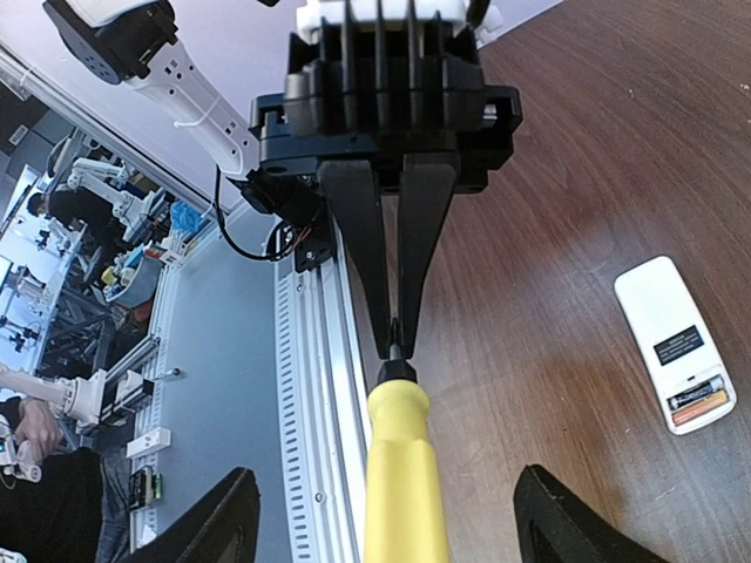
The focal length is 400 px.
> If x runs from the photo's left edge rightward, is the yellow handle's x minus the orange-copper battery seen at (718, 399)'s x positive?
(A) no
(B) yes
(A) no
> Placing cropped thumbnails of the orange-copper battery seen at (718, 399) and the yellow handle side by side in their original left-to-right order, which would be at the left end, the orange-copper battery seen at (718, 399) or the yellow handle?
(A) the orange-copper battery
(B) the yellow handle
(B) the yellow handle
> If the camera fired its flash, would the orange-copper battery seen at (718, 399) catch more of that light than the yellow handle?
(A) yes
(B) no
(B) no
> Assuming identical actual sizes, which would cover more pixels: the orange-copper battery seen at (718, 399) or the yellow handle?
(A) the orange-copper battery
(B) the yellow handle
(B) the yellow handle
